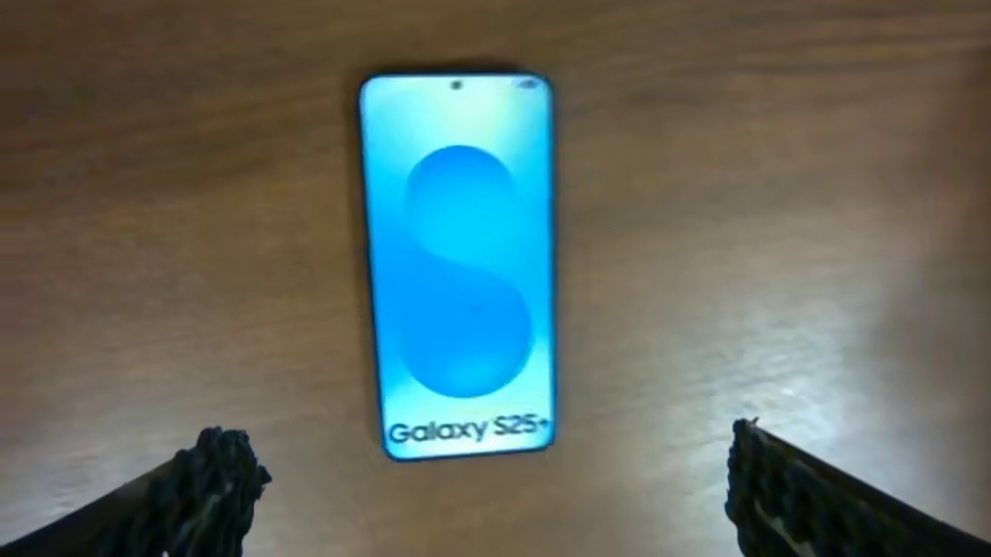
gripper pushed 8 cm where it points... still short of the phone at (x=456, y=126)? yes
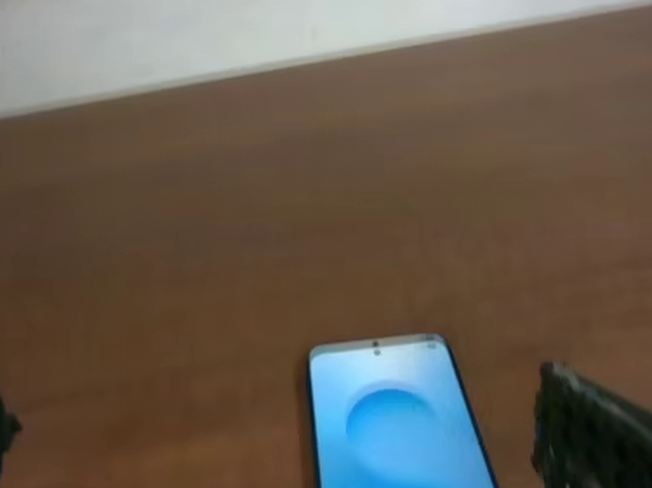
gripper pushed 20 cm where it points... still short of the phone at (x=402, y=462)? no
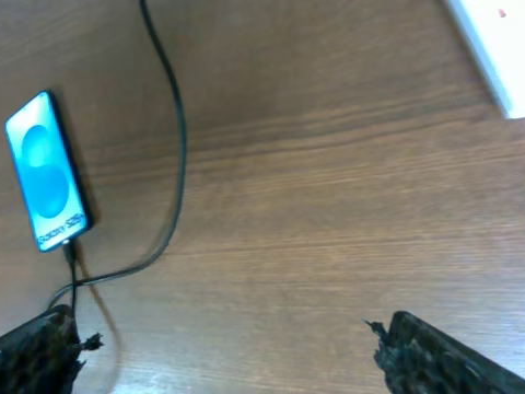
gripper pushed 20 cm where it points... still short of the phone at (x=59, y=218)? yes
